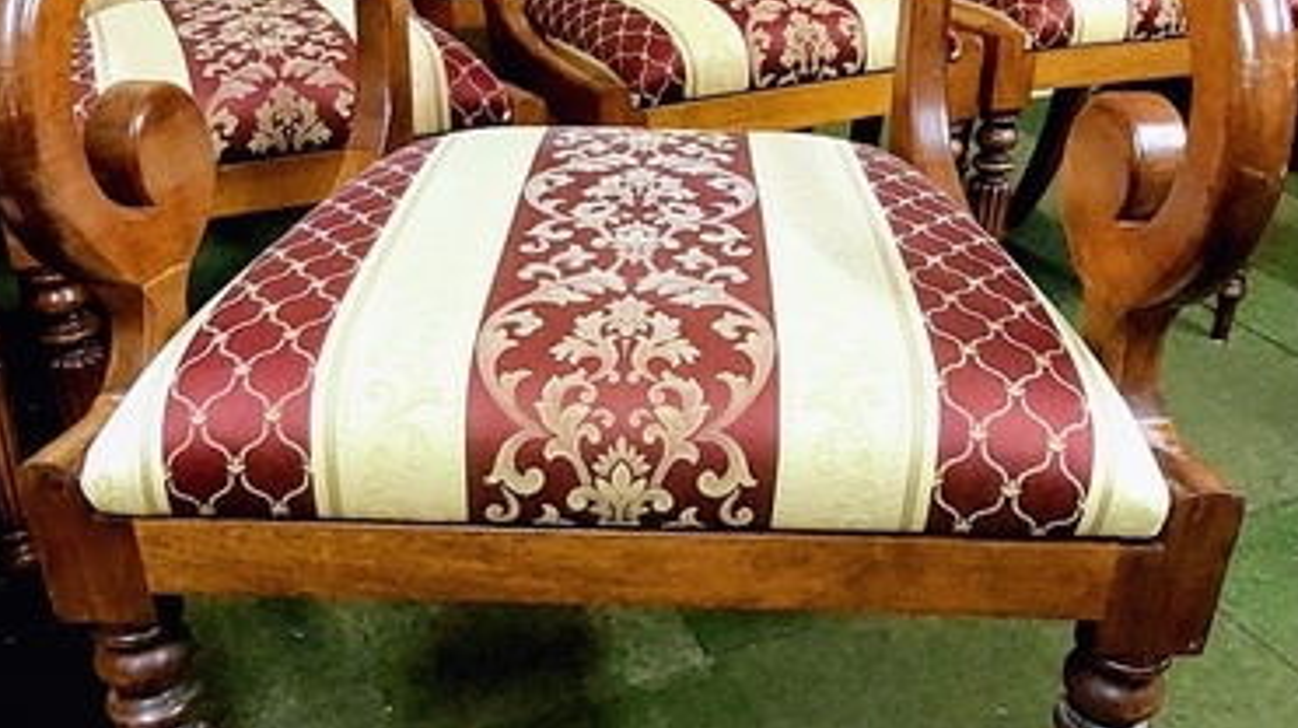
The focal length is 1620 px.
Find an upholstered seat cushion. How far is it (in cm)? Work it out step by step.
Pixel: (631, 358)
Edge pixels: (159, 358), (1114, 390)
Span in pixels = sqrt((1114 - 159)^2 + (390 - 358)^2) = 956 px
Actual span: about 46.1 cm
Depth = focal length * actual span / span in pixels = 1620 * 46.1 / 956 = 78.1 cm
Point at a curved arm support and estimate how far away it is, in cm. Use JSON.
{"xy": [1131, 145], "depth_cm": 76.6}
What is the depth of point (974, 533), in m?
0.78
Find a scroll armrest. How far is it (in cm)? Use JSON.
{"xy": [134, 131], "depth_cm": 78.9}
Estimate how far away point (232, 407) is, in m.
0.77
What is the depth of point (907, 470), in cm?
75.9
